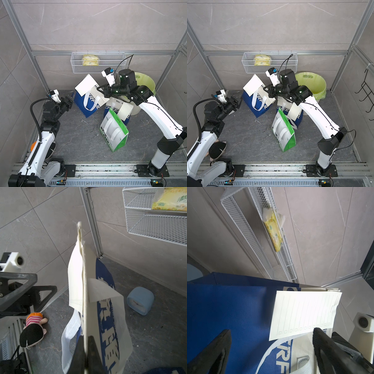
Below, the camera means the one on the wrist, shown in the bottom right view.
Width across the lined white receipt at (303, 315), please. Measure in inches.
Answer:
2.7 inches.
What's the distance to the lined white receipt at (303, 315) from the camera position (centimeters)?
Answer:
16.9 centimeters.
